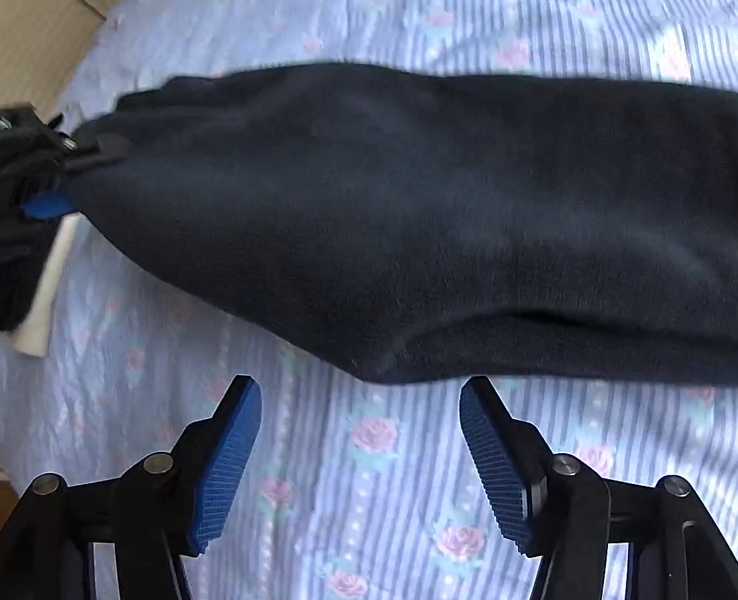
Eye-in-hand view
Estimate the distance between the camera and the spot at [293, 416]. No need to be exact.
216 mm.
Compute the depth of the spot at [203, 316] in camera coordinates. No need to be exact.
260 mm.
How far away from the viewer does the spot at [85, 74] sit? No need to be exact.
602 mm.
distance camera the spot at [40, 57]
No need to be exact.
939 mm.
need distance the spot at [560, 303] to the spot at [85, 74]
No need to be exact.
933 mm.
Need depth of the spot at [534, 471] from the camera. No need to be exact.
76 mm.
Is the distance from the camera to the spot at [560, 303] smaller than the distance from the camera to the spot at [114, 263]? (yes/no)
Yes.
